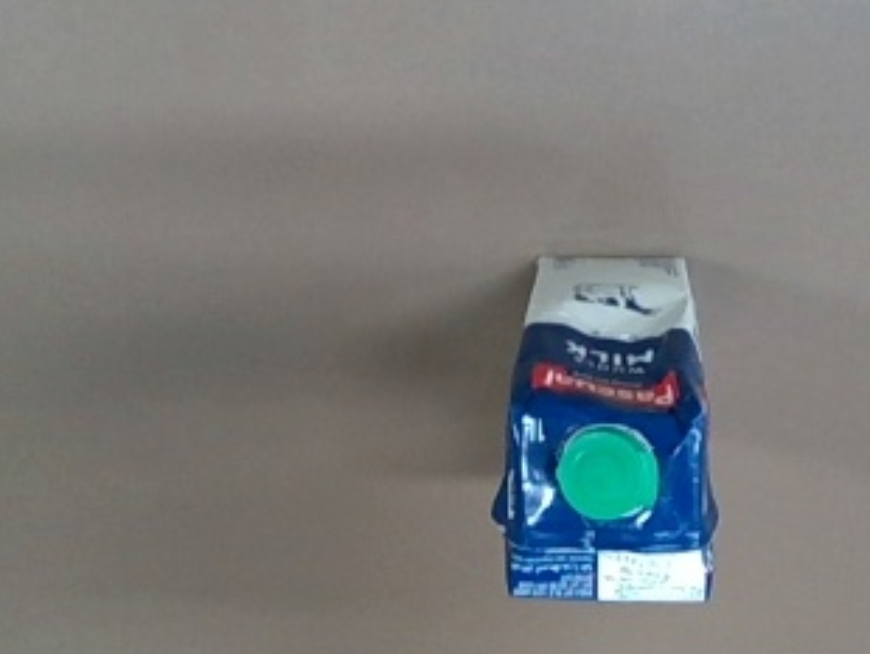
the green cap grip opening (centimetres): 3.4
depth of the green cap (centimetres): 36.2
